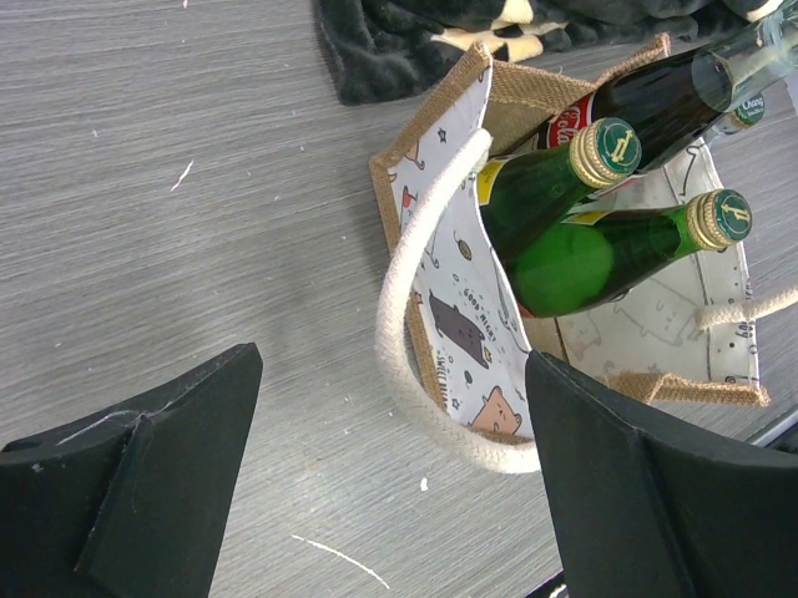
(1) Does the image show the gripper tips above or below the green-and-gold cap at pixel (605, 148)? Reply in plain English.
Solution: In the image, the gripper tips are below the green-and-gold cap at pixel (605, 148).
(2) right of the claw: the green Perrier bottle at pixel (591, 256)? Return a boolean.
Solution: true
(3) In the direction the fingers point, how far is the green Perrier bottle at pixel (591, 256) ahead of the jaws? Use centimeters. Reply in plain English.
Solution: 11.9 cm forward.
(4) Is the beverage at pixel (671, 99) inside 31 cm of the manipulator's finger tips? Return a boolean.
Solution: true
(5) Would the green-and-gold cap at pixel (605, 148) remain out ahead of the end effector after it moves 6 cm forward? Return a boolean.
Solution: true
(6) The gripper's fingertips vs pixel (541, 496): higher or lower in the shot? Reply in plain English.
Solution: The gripper's fingertips are higher in the shot.
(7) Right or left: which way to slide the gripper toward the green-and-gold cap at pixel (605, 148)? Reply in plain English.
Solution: The answer is right.
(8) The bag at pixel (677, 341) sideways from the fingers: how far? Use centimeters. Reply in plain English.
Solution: Estimate: 17.8 cm to the right.
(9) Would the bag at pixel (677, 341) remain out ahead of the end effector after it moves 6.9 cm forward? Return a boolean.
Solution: true
